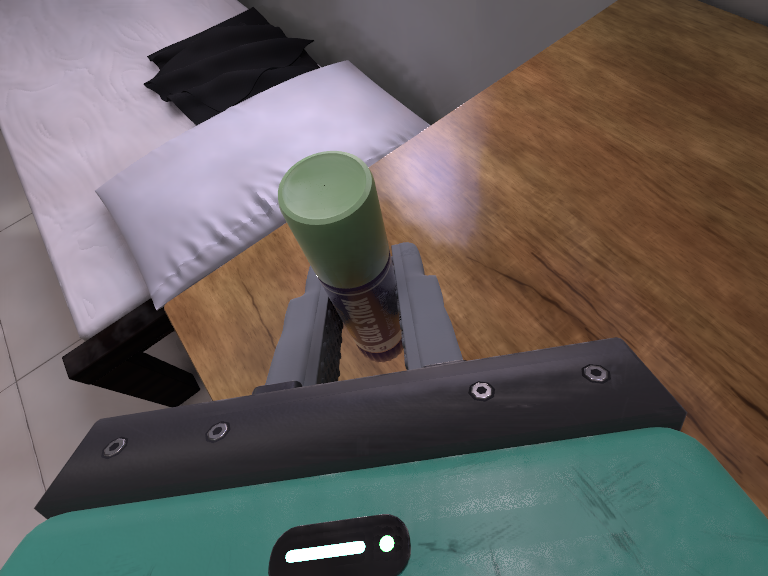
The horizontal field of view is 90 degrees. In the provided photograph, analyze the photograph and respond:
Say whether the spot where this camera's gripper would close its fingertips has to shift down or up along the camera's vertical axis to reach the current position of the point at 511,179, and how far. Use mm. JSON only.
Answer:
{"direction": "up", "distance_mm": 85}

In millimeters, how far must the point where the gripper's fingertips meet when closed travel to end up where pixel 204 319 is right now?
196

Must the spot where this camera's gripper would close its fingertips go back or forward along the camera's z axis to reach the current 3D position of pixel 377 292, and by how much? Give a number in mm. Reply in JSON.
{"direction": "back", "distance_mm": 47}

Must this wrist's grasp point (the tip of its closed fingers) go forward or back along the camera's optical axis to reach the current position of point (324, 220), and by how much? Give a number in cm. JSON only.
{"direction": "back", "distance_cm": 8.0}

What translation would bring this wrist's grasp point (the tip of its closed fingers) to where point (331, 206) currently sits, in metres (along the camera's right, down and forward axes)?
(-0.005, -0.011, -0.078)

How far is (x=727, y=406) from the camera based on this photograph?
0.763ft

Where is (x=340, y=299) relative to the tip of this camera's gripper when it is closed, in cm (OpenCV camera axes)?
(-0.6, 1.1, -4.6)

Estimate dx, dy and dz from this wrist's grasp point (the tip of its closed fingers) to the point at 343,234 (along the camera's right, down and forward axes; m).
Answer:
(-0.002, -0.005, -0.076)

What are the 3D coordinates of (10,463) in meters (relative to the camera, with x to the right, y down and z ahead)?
(-1.010, 0.475, 1.043)

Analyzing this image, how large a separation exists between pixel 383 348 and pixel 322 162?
0.09 metres

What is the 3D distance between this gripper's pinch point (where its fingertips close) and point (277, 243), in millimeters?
187

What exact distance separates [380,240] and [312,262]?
1.9 centimetres

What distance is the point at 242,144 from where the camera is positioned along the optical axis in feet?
2.72

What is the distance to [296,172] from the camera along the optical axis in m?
0.09

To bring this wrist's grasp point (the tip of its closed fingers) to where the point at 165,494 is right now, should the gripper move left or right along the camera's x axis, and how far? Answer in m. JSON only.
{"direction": "left", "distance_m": 0.030}

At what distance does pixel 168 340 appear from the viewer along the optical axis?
3.781ft

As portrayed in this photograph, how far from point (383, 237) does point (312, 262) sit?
0.02 meters

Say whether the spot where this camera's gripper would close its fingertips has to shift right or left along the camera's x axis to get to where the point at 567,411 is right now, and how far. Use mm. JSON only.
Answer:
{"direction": "right", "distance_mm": 38}

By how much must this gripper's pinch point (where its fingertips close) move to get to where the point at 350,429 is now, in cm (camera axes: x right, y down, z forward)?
(0.1, 3.3, -9.6)

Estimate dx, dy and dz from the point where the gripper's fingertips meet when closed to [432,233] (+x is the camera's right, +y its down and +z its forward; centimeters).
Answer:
(4.7, -3.7, 15.0)
